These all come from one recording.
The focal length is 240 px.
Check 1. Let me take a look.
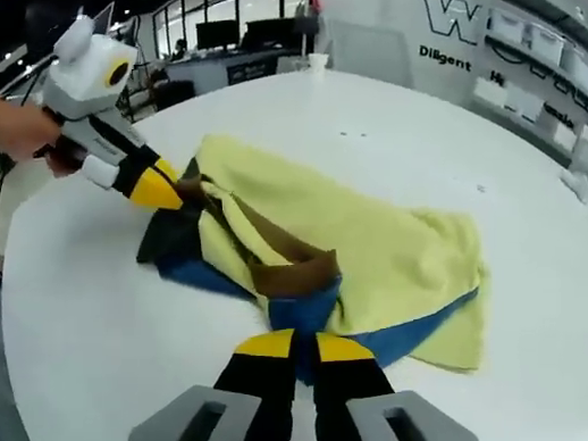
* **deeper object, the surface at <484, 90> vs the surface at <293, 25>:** surface at <293, 25>
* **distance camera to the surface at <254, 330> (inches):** 5.9
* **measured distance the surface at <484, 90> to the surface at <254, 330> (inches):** 77.3
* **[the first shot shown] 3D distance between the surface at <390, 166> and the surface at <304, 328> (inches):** 9.8
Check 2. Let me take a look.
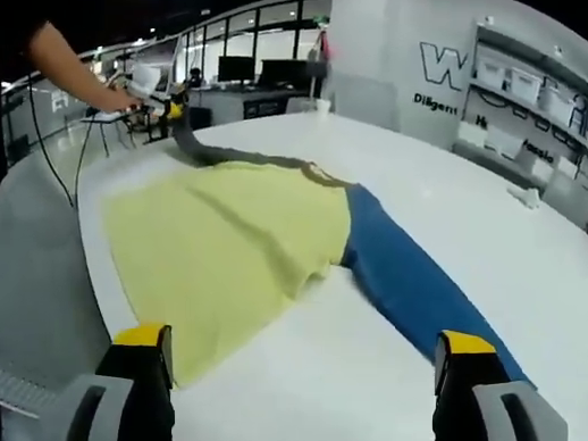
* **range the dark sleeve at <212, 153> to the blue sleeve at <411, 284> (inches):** 19.3
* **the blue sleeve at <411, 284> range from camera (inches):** 10.1
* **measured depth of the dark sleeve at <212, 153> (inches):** 21.0
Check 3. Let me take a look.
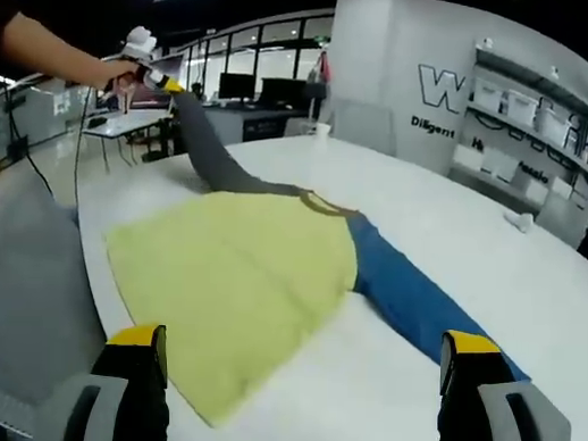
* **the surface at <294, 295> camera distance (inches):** 11.2
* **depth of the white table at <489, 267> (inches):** 14.5
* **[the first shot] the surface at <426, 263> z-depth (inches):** 6.2
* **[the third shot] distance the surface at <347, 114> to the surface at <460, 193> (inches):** 31.7
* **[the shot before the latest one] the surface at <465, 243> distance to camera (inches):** 13.2
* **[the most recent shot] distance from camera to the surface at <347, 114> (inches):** 50.6
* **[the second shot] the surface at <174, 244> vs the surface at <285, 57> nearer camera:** surface at <174, 244>
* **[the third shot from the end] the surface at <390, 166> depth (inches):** 11.6
